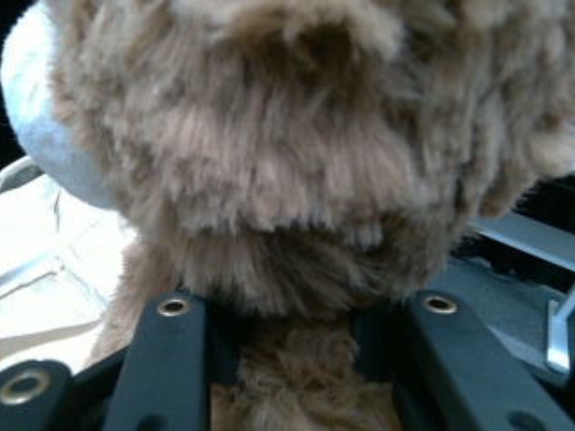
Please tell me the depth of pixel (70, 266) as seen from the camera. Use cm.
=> approximately 49.5 centimeters
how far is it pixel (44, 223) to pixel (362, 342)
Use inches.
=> approximately 24.4 inches
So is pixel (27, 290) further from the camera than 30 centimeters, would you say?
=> yep
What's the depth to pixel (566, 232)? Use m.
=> approximately 1.775 meters
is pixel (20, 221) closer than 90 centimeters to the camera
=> yep
